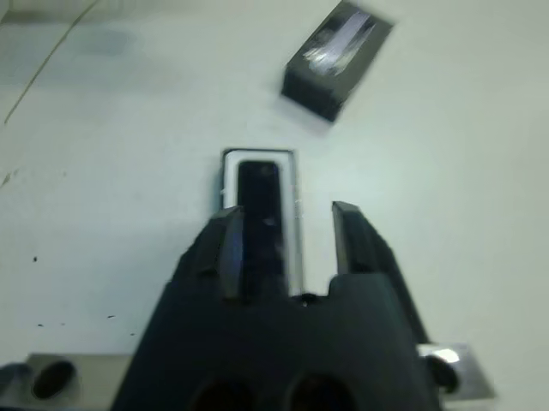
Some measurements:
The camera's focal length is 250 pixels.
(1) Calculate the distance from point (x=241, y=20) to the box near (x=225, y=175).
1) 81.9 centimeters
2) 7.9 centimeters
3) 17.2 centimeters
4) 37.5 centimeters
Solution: 3
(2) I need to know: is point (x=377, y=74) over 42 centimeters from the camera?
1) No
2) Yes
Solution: 1
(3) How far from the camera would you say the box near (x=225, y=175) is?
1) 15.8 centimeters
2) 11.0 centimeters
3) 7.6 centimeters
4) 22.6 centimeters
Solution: 1
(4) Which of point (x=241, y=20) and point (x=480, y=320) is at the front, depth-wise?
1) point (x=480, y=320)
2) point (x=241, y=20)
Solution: 1
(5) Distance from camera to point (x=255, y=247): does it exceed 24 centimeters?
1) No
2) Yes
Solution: 1
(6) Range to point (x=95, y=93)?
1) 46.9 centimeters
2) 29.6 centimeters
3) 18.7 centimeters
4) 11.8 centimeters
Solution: 3
